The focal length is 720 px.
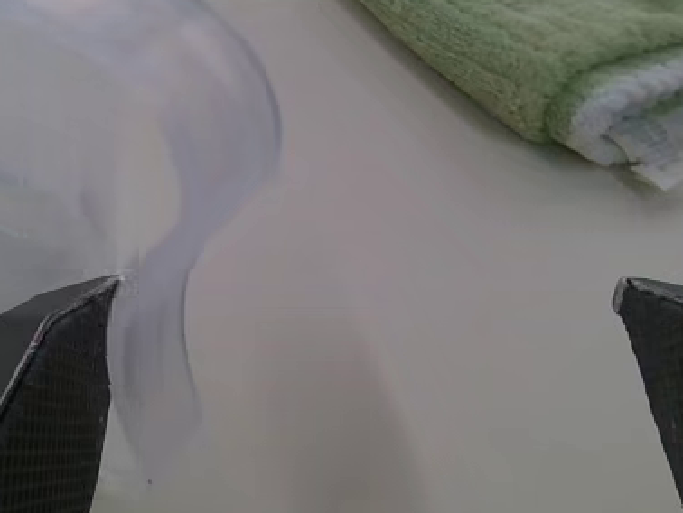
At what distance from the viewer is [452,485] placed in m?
0.149

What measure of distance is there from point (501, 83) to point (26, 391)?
0.682 ft

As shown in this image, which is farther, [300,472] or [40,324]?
[300,472]

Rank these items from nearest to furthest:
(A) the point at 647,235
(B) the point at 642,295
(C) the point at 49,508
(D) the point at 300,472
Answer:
(C) the point at 49,508
(B) the point at 642,295
(D) the point at 300,472
(A) the point at 647,235

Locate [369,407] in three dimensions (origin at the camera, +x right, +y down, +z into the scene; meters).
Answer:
(0.006, 0.032, 0.156)

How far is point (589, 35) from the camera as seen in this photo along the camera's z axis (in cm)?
24.7

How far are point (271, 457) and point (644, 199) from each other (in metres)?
0.164

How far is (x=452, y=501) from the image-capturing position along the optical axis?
0.480ft

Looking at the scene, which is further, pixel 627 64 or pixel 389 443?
pixel 627 64

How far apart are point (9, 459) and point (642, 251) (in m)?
0.205

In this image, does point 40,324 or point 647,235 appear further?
point 647,235

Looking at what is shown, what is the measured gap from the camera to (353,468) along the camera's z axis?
5.69 inches

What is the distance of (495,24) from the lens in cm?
25.0

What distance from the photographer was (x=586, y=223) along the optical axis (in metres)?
0.229

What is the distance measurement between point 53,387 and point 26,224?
0.080 meters

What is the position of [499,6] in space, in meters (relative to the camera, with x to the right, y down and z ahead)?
(0.054, -0.087, 0.256)

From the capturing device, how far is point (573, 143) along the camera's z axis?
0.788 ft

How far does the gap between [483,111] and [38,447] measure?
22.0 centimetres

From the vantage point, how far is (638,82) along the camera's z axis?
24.3 centimetres

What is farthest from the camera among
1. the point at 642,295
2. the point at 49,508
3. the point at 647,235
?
the point at 647,235

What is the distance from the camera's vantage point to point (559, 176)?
0.242 m

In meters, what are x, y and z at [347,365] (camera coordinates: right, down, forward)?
(0.001, 0.024, 0.161)

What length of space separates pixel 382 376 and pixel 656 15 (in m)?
0.186
